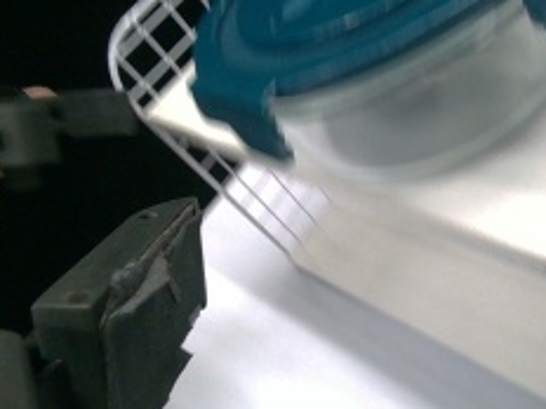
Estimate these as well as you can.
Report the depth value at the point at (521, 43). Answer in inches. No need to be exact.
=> Roughly 6 in.
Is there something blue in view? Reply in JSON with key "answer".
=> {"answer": "yes"}
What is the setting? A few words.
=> A white rack with wire sides
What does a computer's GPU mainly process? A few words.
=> Graphics and images
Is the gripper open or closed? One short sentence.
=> The gripper is open.
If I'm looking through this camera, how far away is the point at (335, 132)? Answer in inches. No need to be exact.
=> About 6 in from the camera.
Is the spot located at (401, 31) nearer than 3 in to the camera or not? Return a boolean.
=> false
